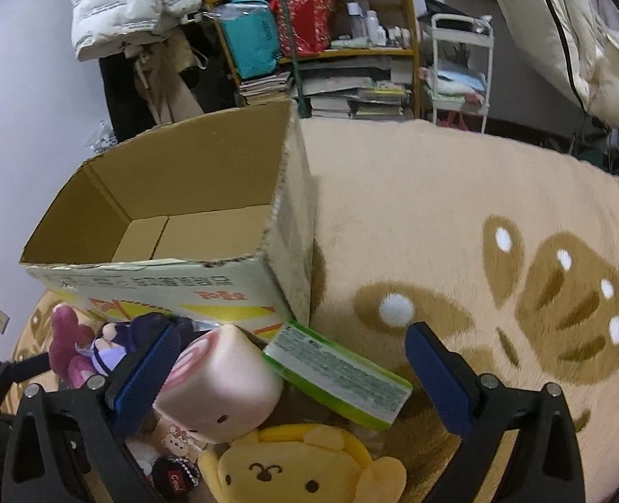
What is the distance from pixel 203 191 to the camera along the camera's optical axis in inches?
10.02

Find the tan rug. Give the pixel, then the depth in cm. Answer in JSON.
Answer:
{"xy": [447, 201], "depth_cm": 24.5}

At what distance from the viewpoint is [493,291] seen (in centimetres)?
18.0

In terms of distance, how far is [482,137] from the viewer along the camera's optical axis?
320 millimetres

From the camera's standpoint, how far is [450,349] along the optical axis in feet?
0.536

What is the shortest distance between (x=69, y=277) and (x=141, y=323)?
0.064 m

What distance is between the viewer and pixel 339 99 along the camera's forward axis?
35.66 inches

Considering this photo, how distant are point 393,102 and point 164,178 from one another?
925 millimetres

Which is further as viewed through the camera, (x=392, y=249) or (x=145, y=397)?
(x=392, y=249)

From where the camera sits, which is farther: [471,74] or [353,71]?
[353,71]

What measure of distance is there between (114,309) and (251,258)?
15.2cm

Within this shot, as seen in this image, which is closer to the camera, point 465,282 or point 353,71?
point 465,282

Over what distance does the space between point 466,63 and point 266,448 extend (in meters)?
1.178

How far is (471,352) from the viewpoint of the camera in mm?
158

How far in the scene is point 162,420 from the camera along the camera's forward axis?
0.516ft

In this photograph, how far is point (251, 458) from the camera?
0.112 metres

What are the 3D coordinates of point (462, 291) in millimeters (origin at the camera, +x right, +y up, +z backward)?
(121, -31, -187)

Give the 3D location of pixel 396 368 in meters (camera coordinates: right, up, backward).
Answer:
(0.060, -0.079, -0.165)
